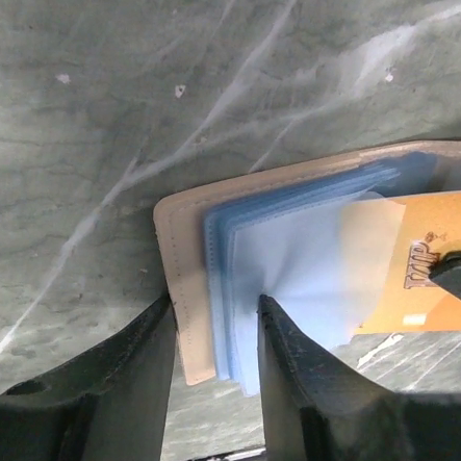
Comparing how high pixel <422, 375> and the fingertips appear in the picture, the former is lower.
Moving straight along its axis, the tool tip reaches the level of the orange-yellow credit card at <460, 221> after 10 mm.
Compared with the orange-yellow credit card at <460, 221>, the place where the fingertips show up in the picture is lower.
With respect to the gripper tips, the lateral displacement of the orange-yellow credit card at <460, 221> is 73 mm to the right.
